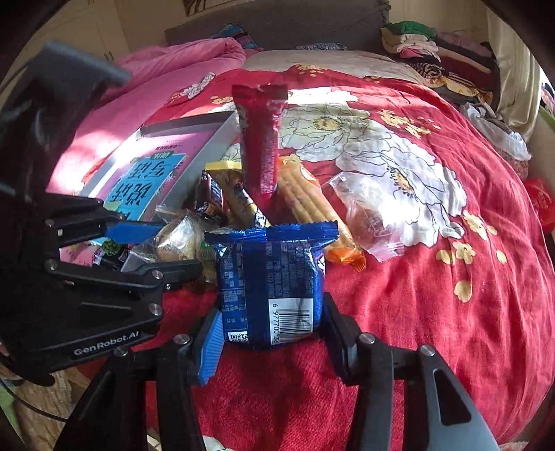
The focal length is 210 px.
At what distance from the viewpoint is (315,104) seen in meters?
0.29

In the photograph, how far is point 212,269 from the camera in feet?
0.48

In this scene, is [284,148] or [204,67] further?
[204,67]

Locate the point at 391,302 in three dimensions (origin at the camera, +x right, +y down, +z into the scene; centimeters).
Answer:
(7.4, 3.8, 11.8)

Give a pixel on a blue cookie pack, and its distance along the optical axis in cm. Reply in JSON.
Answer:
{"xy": [274, 281], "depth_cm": 9.7}

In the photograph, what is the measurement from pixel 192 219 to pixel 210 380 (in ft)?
0.38

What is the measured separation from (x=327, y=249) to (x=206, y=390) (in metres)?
0.12

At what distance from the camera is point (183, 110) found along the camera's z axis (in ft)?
1.25

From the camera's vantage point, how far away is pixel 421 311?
0.11m

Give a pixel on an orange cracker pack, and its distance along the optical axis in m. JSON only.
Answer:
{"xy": [312, 208], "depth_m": 0.132}

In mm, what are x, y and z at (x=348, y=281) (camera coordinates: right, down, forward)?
(48, 25, 133)

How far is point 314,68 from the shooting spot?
17.14 inches

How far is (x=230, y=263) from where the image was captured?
9.8 centimetres

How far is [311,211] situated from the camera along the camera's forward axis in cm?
13.1

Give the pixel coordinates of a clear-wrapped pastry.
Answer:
(368,215)

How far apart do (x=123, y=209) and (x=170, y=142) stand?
0.15 m

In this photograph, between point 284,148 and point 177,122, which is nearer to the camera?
point 284,148

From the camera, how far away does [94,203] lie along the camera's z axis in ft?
0.38

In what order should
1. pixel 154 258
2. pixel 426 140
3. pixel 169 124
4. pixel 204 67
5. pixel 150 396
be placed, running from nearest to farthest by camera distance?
pixel 150 396 → pixel 154 258 → pixel 426 140 → pixel 169 124 → pixel 204 67
